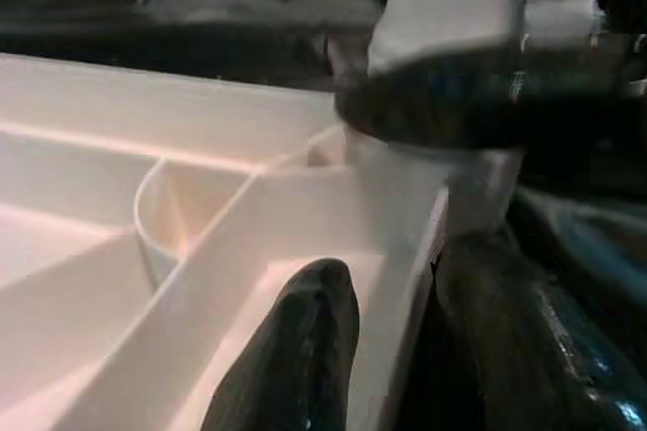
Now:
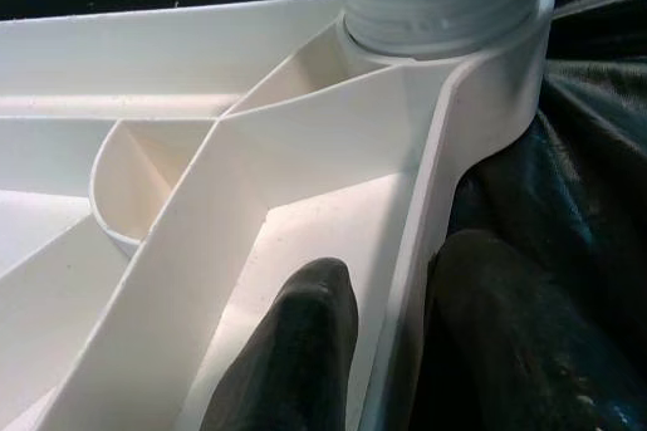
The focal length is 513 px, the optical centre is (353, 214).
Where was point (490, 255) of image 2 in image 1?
on the gripper
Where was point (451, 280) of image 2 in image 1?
on the gripper
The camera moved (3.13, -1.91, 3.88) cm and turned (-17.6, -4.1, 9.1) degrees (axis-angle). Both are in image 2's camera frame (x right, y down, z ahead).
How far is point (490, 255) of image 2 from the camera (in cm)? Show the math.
Match in image 1: it moves with the camera, so can't triangulate
Estimated depth ≈ 8.3 cm
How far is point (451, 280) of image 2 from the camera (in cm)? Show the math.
Match in image 1: it moves with the camera, so can't triangulate
Estimated depth ≈ 8.6 cm
